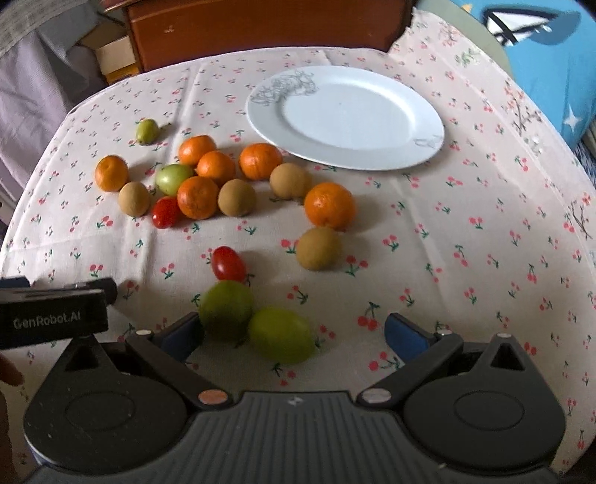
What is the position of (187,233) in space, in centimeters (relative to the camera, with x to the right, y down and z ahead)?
(-7.8, -1.2, 19.3)

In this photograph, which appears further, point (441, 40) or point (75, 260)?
point (441, 40)

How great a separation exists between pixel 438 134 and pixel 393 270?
16.5 cm

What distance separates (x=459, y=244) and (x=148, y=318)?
230 mm

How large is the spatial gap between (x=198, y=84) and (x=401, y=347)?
14.77 inches

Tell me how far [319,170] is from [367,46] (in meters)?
0.329

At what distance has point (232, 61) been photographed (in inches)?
13.55

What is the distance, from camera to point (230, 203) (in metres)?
0.185

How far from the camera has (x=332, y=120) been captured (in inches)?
10.11

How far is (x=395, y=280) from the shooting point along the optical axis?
172 mm

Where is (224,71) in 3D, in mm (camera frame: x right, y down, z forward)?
(-99, -254, 327)

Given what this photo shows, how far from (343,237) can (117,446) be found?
0.176 m

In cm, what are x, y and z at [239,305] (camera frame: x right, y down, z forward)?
(-2.7, 2.7, 13.2)

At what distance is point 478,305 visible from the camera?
0.160m

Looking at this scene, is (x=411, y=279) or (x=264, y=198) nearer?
(x=411, y=279)

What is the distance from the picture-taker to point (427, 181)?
8.65 inches

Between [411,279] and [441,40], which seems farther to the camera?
[441,40]

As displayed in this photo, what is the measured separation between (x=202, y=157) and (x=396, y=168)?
0.507 feet

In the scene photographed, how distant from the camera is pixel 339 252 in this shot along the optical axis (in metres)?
0.164

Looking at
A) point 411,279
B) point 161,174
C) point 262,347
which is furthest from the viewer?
point 161,174

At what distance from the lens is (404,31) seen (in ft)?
1.096

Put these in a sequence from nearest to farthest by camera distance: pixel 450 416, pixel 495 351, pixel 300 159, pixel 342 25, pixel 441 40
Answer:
pixel 450 416
pixel 495 351
pixel 300 159
pixel 441 40
pixel 342 25

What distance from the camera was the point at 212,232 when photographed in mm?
192
